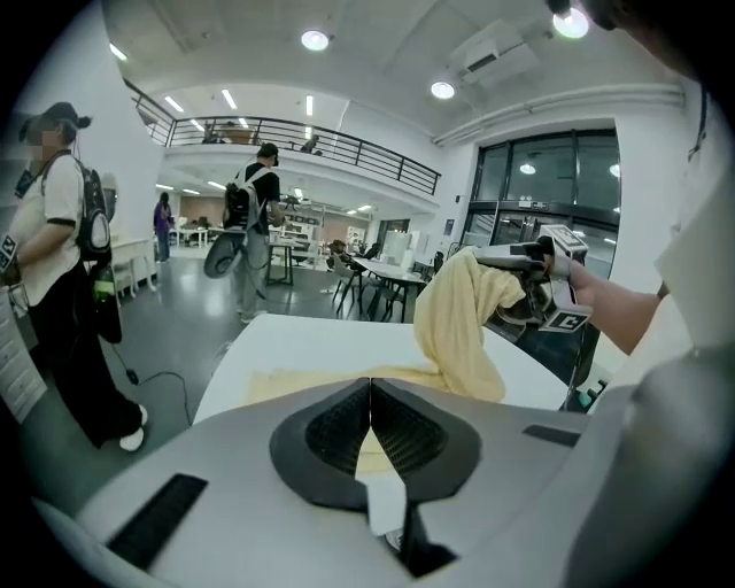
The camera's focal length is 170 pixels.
> The spot at x=445, y=145 — depth? In m, please.
approx. 4.45 meters
> The spot at x=232, y=161 — depth? In m, please.
approx. 2.92 meters
> The spot at x=286, y=199 — depth? In m, please.
approx. 3.77 meters
> The spot at x=496, y=341 — depth? In m, please.
approx. 0.78 meters
> The spot at x=363, y=227 — depth? In m, please.
approx. 7.91 meters
